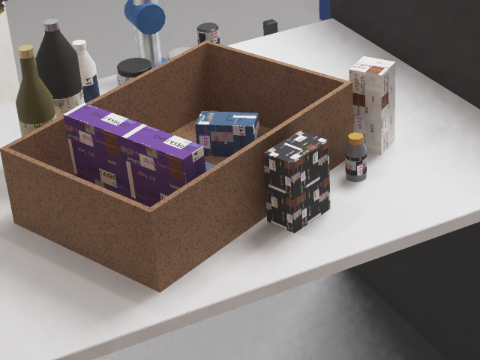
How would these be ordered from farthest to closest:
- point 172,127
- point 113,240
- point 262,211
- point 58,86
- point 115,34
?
1. point 115,34
2. point 172,127
3. point 58,86
4. point 262,211
5. point 113,240

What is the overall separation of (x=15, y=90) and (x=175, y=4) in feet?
5.910

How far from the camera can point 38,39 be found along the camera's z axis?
16.438 feet

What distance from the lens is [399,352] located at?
9.868 feet

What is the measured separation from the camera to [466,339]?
9.340ft

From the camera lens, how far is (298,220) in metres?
2.115

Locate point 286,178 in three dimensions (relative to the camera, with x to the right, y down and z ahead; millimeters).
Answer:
(87, -2, 2069)

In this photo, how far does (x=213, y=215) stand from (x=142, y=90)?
1.483 feet

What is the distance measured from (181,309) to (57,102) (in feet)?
2.041

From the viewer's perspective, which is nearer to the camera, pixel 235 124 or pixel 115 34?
pixel 235 124

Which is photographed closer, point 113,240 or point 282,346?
point 113,240

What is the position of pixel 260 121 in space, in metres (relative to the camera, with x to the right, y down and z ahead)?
(0.046, -0.130, 2.495)

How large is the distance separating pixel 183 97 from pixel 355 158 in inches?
18.02

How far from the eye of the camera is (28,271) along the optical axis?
206.5 cm

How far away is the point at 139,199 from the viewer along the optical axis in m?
2.130

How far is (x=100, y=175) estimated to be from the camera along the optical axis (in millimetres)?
2180

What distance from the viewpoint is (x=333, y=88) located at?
2.308m
